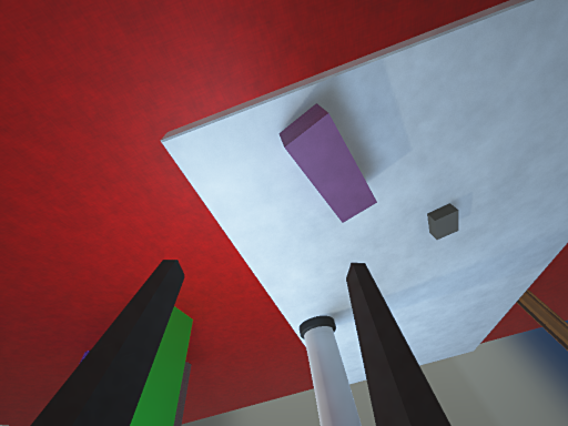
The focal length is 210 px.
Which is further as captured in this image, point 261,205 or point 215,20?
point 215,20

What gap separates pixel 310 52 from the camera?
2.471ft

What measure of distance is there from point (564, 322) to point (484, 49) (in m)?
2.781

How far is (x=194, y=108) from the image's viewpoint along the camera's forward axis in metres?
0.806

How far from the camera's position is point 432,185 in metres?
0.300

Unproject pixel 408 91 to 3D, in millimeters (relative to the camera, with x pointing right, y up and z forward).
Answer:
(127, 124, 216)

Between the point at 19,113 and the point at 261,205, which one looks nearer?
the point at 261,205

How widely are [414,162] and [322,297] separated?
314 mm

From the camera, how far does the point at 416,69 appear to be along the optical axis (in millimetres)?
205

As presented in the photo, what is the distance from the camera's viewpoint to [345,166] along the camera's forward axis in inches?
8.46

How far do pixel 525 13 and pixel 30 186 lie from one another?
4.826ft

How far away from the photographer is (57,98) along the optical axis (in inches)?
28.62

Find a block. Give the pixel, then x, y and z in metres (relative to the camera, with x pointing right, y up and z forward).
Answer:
(327, 162), at (0.043, 0.050, 0.209)

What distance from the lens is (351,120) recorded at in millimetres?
226

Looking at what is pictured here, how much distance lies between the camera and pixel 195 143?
0.217 meters

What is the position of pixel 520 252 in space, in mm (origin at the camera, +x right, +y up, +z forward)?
(508, -84, 454)

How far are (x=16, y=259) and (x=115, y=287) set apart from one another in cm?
47.6

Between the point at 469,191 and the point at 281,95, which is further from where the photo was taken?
the point at 469,191
